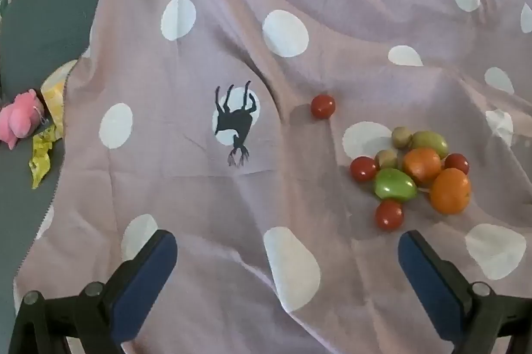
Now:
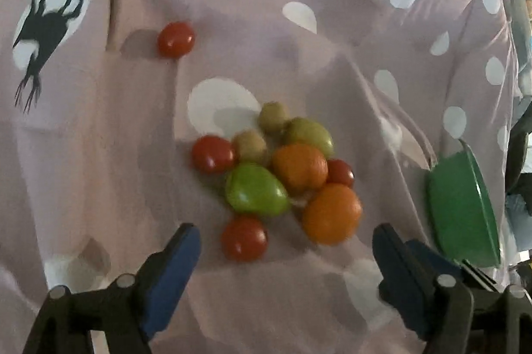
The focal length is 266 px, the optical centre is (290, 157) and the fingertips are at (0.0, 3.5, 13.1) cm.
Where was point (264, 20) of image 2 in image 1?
[378, 73]
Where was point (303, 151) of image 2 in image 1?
[419, 153]
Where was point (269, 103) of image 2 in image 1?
[396, 128]
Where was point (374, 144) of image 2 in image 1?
[485, 134]
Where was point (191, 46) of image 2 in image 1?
[334, 107]
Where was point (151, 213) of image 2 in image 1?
[330, 211]
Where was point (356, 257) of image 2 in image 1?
[478, 222]
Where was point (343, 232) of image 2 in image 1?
[459, 203]
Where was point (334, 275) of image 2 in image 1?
[458, 236]
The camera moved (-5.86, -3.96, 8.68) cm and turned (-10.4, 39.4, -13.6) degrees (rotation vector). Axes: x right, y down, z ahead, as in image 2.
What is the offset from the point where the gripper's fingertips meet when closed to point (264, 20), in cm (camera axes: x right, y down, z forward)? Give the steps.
Same point in image 1: (378, 73)
Lens distortion: too large to triangulate
Depth ≈ 23.7 cm
Right of the camera ≈ -2.6 cm
Down from the camera ≈ -13.5 cm
From the fingertips = (right, down, depth) - fingertips = (-2.6, -13.5, 23.7) - (0.0, 3.5, 13.1) = (-2.6, -17.0, 10.6) cm
If I closed now, would that point be between the fingertips? no
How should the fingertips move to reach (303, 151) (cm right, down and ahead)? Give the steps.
Same point in image 1: (419, 153)
Lens distortion: too large to triangulate
Depth ≈ 18.6 cm
Right of the camera = (x - centre x) × depth / focal length = (303 - 290) × 18.6 / 266 = 0.9 cm
Down from the camera = (y - centre y) × depth / focal length = (151 - 157) × 18.6 / 266 = -0.4 cm
From the fingertips = (right, down, depth) - fingertips = (0.9, -0.4, 18.6) - (0.0, 3.5, 13.1) = (0.9, -3.9, 5.5) cm
If I closed now, would that point be between the fingertips? no
